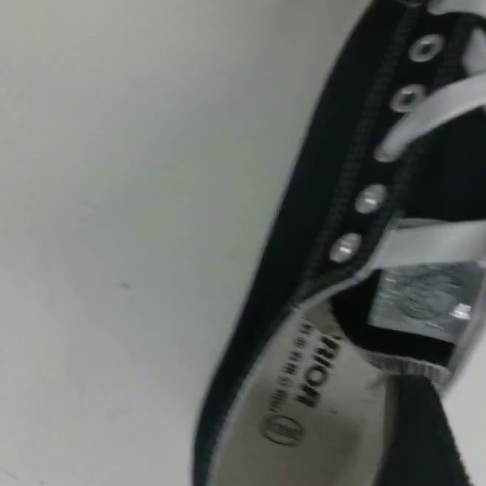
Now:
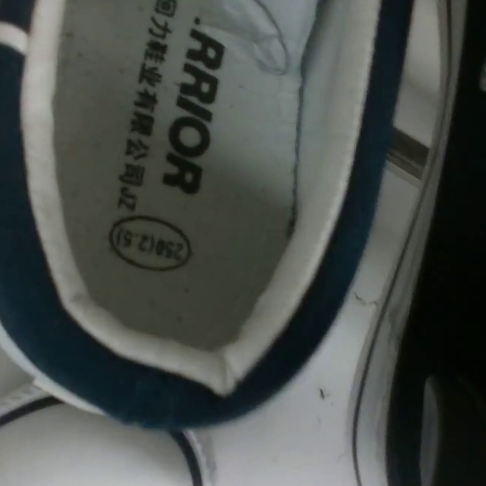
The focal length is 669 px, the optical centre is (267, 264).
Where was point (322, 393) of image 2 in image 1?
out of view
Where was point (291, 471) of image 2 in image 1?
out of view
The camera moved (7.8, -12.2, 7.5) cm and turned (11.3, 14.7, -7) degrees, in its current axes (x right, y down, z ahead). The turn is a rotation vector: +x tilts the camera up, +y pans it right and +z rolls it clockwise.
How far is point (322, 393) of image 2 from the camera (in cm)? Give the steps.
In image 1: out of view, so can't triangulate
Depth by eye ≈ 23.6 cm
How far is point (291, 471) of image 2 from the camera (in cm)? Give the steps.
In image 1: out of view, so can't triangulate
Depth by eye ≈ 23.0 cm
